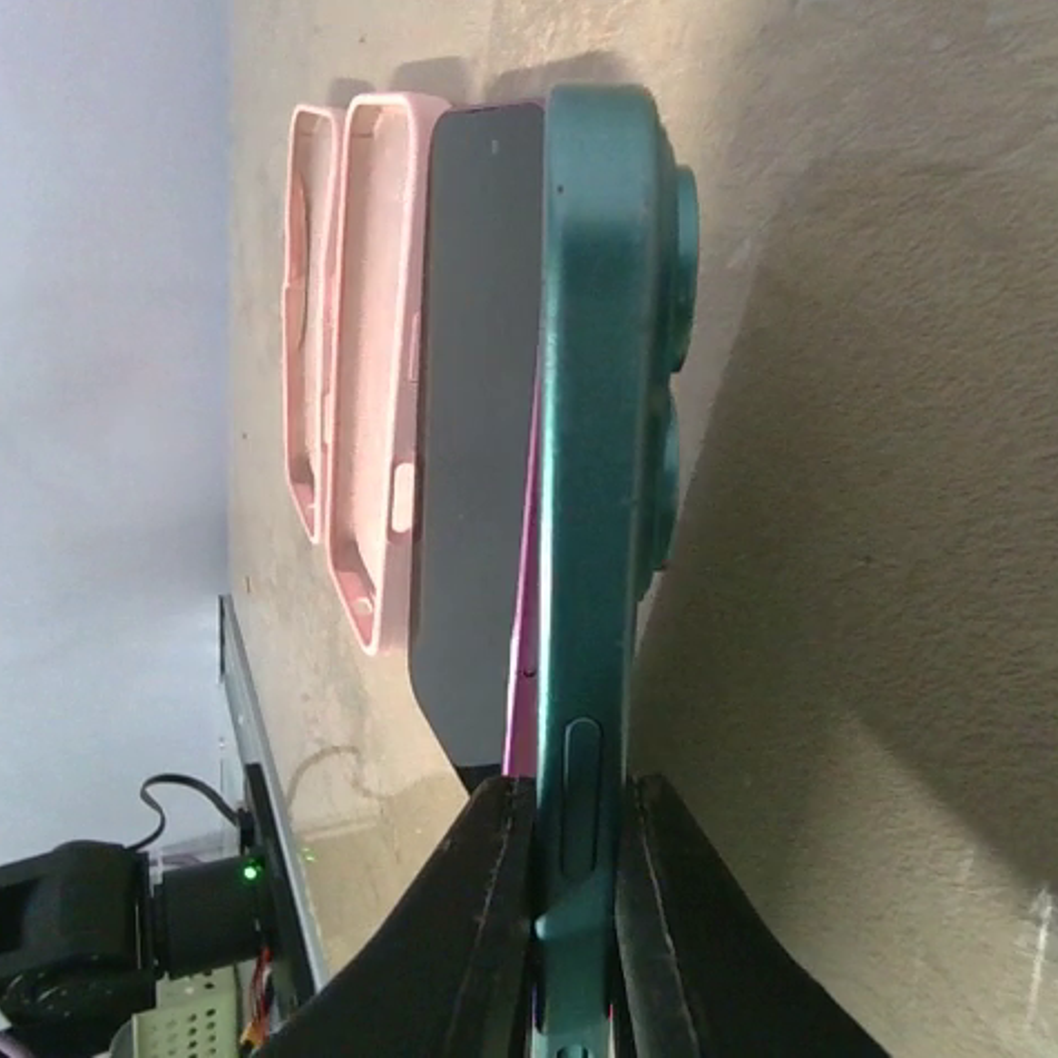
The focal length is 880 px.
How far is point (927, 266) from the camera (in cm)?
9.0
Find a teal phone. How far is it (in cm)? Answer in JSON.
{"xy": [620, 201], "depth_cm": 6.1}
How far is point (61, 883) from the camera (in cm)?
47.6
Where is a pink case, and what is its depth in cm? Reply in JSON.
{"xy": [297, 301], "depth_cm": 34.9}
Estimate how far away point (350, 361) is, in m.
0.282
